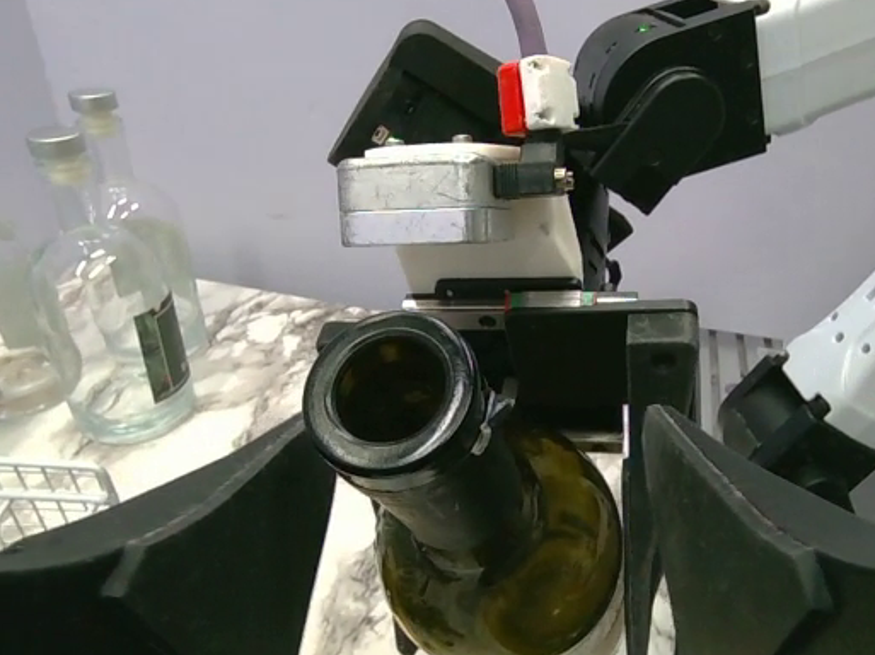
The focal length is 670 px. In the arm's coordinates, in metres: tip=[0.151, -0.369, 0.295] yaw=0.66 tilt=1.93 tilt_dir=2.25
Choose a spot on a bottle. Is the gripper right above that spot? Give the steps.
Bottle: at (498, 534)
Where the gripper would land: (485, 577)
Gap right in the picture ≈ 0.003 m
Gap up in the picture ≈ -0.010 m (as if seen from straight overhead; perspective puts the point's pixel above the landing spot)
Picture right, in the arm's axes = (cos(yaw), sin(yaw)) = (cos(0.66), sin(0.66)) = (0.790, 0.613)
Picture up, in the arm's axes = (-sin(yaw), cos(yaw)) = (-0.613, 0.790)
Move = gap right × picture right + gap up × picture up = 0.003 × (0.790, 0.613) + (-0.010) × (-0.613, 0.790) = (0.009, -0.006) m
Goal = tip + move = (0.151, -0.369) + (0.009, -0.006) = (0.160, -0.375) m
Length of the move = √(0.009² + (-0.006)²) = 0.011 m
Lined up (within 0.02 m)? 0.011 < 0.02, so yes
